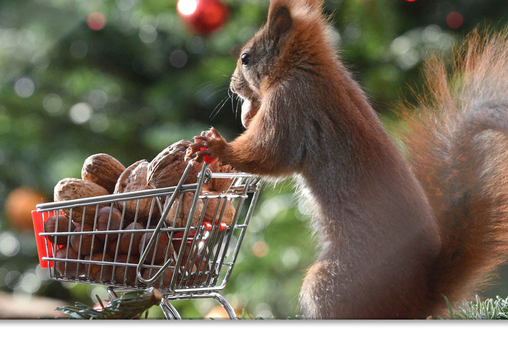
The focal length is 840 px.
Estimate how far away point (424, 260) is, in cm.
57.0
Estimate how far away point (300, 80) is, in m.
0.577
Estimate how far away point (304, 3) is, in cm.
61.0
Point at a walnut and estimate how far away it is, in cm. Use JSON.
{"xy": [172, 166], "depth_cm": 56.2}
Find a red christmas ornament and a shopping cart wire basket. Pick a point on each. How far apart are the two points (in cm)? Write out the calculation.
Red christmas ornament: at (202, 12), depth ≈ 85.7 cm
Shopping cart wire basket: at (150, 238), depth ≈ 55.4 cm
Gap in the image plane ≈ 19.7 cm
Depth gap = 85.7 − 55.4 = 30.3 cm
Total distance = √(gap in the image plane² + depth gap²) = √(19.7² + 30.3²) = 36.1 cm
